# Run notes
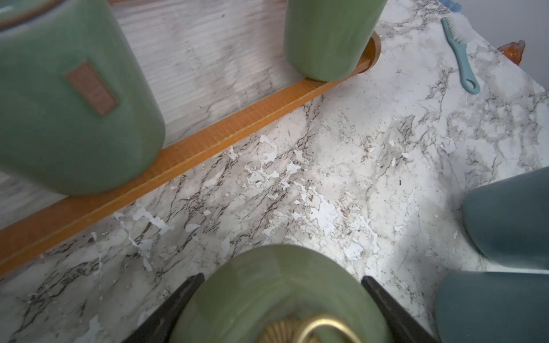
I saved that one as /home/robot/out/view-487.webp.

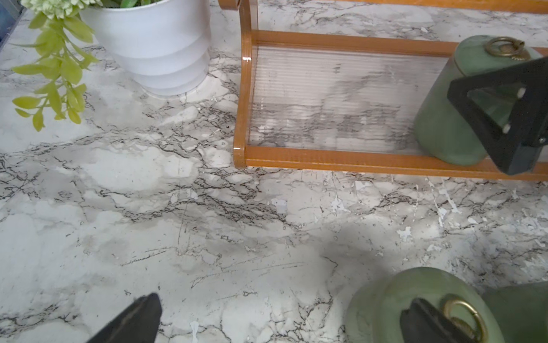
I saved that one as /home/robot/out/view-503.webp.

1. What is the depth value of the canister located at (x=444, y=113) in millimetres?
About 228 mm.
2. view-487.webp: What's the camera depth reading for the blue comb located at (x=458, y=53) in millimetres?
About 318 mm.
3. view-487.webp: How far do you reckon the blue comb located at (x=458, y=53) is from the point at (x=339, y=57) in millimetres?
About 314 mm.
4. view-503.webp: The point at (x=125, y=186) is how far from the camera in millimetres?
About 265 mm.
